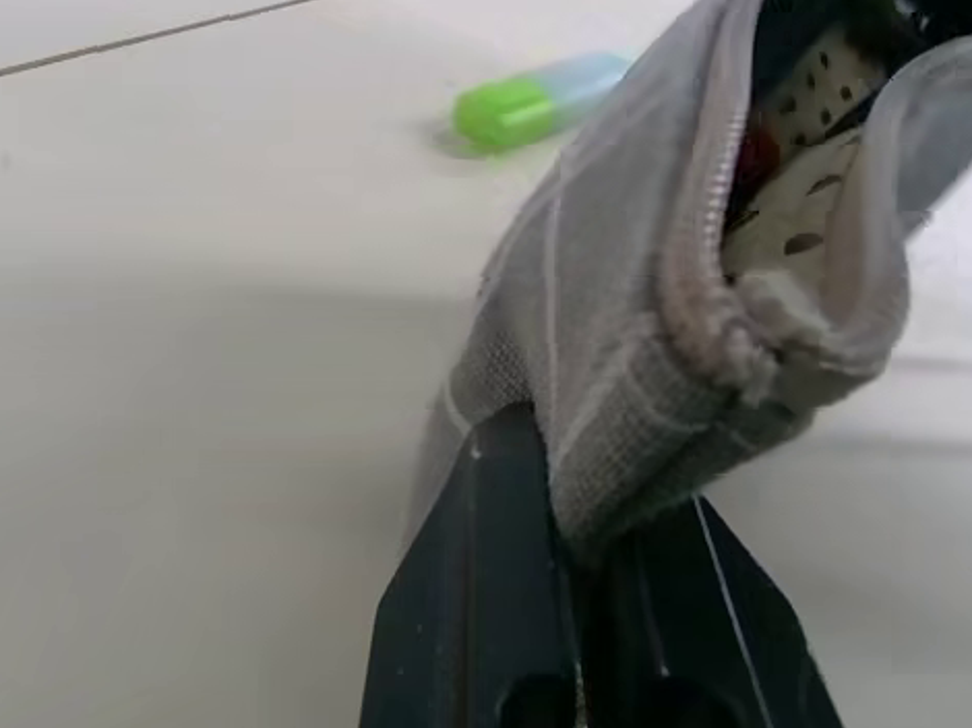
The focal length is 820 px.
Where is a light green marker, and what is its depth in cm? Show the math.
Position in the image: (536, 98)
Edge pixels: (533, 71), (551, 135)
Size in pixels = sqrt((551 - 533)^2 + (135 - 71)^2) = 66 px
Physical size: about 2.6 cm
Distance = focal length * physical size / size in pixels = 820 * 2.6 / 66 = 32.3 cm
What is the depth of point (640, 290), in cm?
6.4
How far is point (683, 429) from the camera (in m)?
0.061
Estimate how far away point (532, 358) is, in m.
0.089
